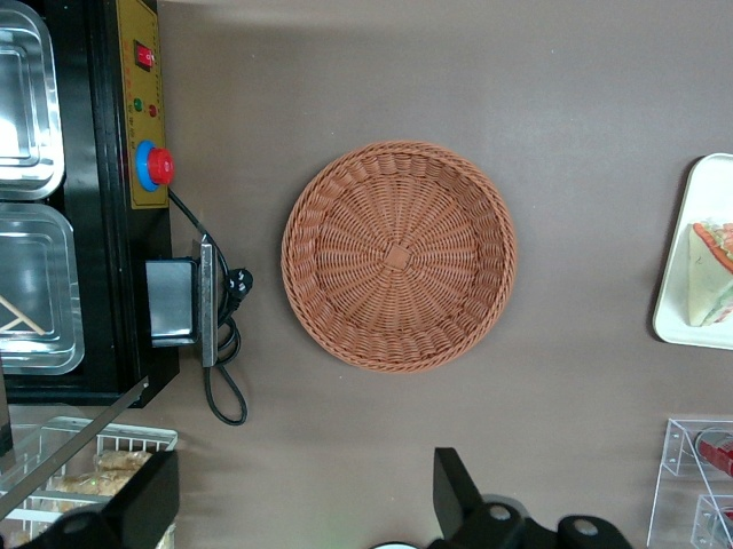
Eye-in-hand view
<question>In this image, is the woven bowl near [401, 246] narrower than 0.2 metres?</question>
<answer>no</answer>
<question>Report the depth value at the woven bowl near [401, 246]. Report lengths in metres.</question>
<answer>0.585 metres</answer>
